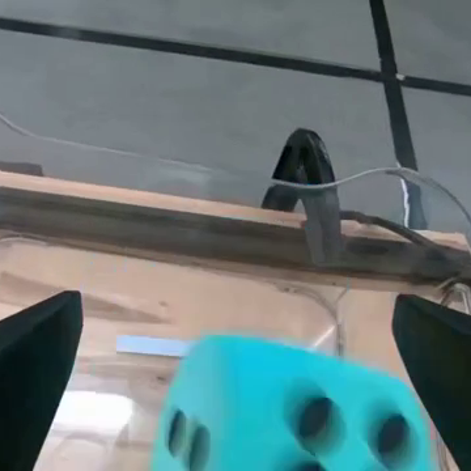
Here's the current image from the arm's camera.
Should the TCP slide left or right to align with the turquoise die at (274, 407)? right
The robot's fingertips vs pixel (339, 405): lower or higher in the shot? higher
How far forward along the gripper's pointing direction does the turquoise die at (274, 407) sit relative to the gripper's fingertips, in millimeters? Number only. 18
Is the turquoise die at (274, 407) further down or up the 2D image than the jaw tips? down
